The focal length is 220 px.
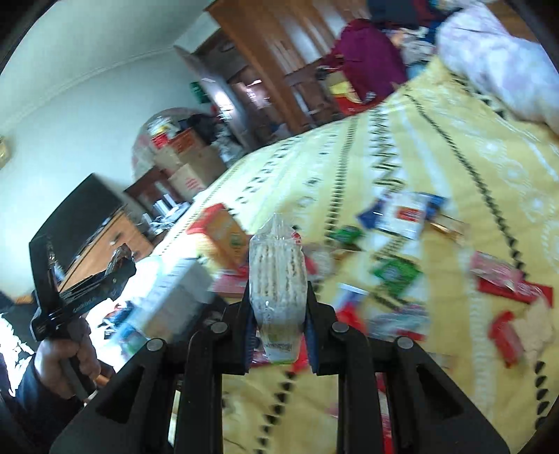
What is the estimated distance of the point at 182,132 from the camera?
1708mm

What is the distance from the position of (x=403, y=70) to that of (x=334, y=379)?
1601 millimetres

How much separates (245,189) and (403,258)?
70.4cm

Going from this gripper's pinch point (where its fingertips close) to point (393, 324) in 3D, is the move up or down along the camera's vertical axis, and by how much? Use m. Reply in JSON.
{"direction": "down", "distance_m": 0.073}

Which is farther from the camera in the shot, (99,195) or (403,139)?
(99,195)

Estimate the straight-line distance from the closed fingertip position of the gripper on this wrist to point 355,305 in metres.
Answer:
0.184

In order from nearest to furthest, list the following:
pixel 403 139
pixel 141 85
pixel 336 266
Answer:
pixel 336 266 < pixel 403 139 < pixel 141 85

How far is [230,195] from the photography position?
914 mm

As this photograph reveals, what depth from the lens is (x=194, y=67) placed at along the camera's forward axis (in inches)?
80.49

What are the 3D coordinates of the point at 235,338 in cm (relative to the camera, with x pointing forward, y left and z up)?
(7.4, 1.6, -4.0)

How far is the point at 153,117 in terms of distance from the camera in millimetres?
1794

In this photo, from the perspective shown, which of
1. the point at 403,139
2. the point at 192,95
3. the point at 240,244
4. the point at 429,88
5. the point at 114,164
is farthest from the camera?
the point at 192,95

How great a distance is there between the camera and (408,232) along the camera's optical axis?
297mm

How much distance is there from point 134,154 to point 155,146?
0.238 metres

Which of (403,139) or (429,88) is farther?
(429,88)

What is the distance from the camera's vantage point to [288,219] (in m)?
0.523

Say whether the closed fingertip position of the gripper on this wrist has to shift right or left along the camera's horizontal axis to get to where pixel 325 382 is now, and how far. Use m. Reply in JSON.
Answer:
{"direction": "right", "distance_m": 0.055}

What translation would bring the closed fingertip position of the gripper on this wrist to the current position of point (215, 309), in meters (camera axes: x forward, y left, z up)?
(0.209, 0.109, -0.096)

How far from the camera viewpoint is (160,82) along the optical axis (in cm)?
183.5

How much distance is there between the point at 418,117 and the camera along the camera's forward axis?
0.570m

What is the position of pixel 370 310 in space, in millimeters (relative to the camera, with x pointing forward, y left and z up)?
(251, -121, -103)

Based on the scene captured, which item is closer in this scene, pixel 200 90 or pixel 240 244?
pixel 240 244

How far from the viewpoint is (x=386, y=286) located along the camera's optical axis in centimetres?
26.3

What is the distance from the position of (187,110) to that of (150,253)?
1855 mm

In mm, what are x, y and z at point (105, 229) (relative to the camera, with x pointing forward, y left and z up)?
(1106, 1175, 17)

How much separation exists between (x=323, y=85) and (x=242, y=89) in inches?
62.58

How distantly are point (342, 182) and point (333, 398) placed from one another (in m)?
0.480
